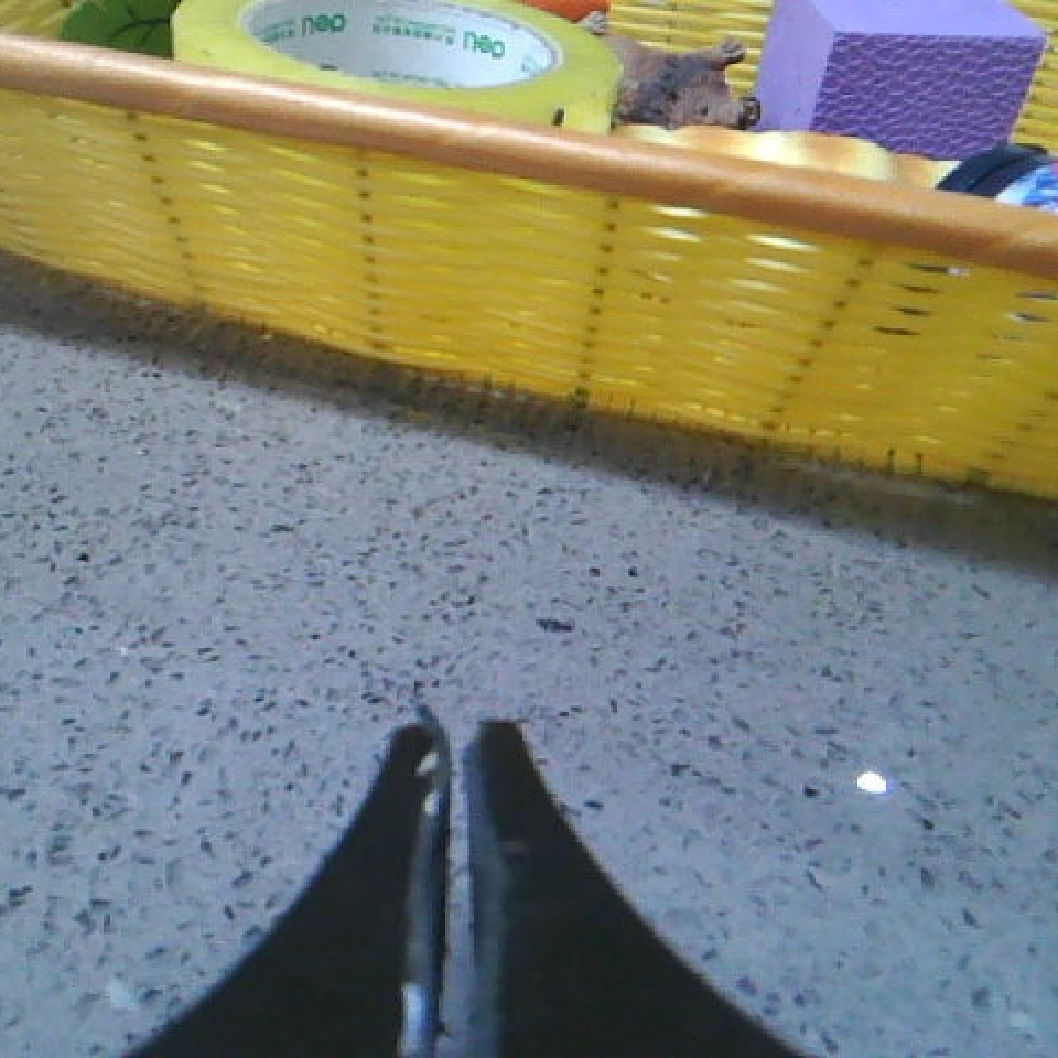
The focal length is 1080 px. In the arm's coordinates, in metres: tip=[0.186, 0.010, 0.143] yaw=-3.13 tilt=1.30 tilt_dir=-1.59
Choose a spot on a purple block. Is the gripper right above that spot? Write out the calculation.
Purple block: pixel (900, 67)
Spot straight below the gripper: (439, 973)
Gap right in the picture ≈ 0.127 m
Gap up in the picture ≈ 0.238 m
Picture right, in the arm's axes = (cos(yaw), sin(yaw)) = (cos(-3.13), sin(-3.13)) = (-1.000, -0.012)
Picture up, in the arm's axes = (-sin(yaw), cos(yaw)) = (0.012, -1.000)
Move = gap right * picture right + gap up * picture up = 0.127 * (-1.000, -0.012) + 0.238 * (0.012, -1.000) = (-0.124, -0.240) m
New position = tip + move = (0.186, 0.010) + (-0.124, -0.240) = (0.062, -0.230) m
Length of the move = sqrt((-0.124)^2 + (-0.240)^2) = 0.270 m
Lined up (within 0.02 m)? 0.270 >= 0.02, so no
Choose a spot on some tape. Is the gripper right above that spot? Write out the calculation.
Tape: pixel (404, 47)
Spot straight below the gripper: (439, 973)
Gap right in the picture ≈ -0.010 m
Gap up in the picture ≈ 0.254 m
Picture right, in the arm's axes = (cos(yaw), sin(yaw)) = (cos(-3.13), sin(-3.13)) = (-1.000, -0.012)
Picture up, in the arm's axes = (-sin(yaw), cos(yaw)) = (0.012, -1.000)
Move = gap right * picture right + gap up * picture up = -0.010 * (-1.000, -0.012) + 0.254 * (0.012, -1.000) = (0.013, -0.254) m
New position = tip + move = (0.186, 0.010) + (0.013, -0.254) = (0.199, -0.244) m
Length of the move = sqrt(0.013^2 + (-0.254)^2) = 0.254 m
Lined up (within 0.02 m)? 0.254 >= 0.02, so no
